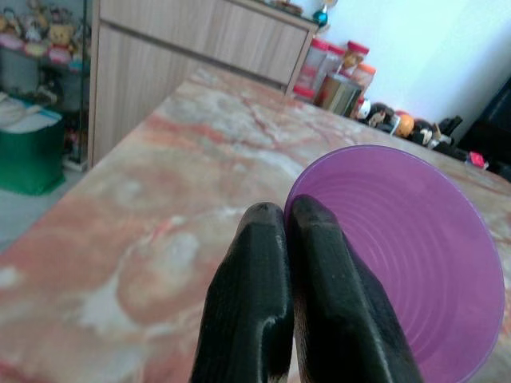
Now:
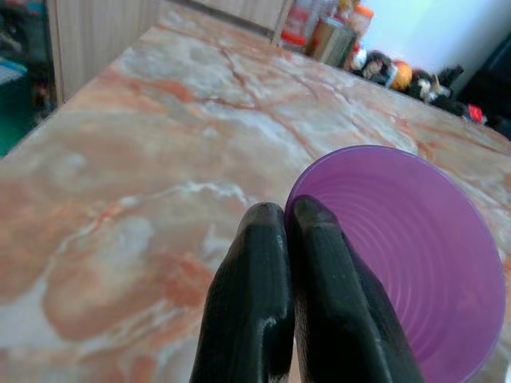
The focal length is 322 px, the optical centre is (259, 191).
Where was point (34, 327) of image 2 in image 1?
[112, 312]
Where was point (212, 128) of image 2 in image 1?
[240, 164]
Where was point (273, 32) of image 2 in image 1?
[286, 86]
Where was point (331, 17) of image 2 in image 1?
[337, 74]
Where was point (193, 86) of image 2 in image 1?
[222, 130]
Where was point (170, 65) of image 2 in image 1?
[202, 113]
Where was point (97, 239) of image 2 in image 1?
[154, 248]
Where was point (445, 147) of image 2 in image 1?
hidden
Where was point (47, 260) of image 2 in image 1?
[117, 262]
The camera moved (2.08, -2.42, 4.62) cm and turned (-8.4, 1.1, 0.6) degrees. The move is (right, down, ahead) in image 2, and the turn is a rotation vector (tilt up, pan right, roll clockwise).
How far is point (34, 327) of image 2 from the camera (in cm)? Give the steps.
Match in image 1: (112, 312)
Lens distortion: small
Corrected for the turn = (112, 312) rotated by (8.4, -1.1, -0.6) degrees = (112, 263)
Shift in x = 112 - 34 = 78 px
Pixels from centre = 112 - 259 = -147 px
Depth = (focal length · move right - pixels from centre · move ahead) / shift = (322 · 2.08 - (-147) · 4.62) / 78 = (669.76 - (-679.14)) / 78 = 1348.9 / 78 = 17.3 cm
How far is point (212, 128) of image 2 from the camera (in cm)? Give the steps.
Match in image 1: (240, 164)
Lens distortion: small
Corrected for the turn = (240, 164) rotated by (8.4, -1.1, -0.6) degrees = (233, 116)
Shift in x = 233 - 212 = 21 px
Pixels from centre = 233 - 259 = -26 px
Depth = (focal length · move right - pixels from centre · move ahead) / shift = (322 · 2.08 - (-26) · 4.62) / 21 = (669.76 - (-120.12)) / 21 = 789.88 / 21 = 37.6 cm
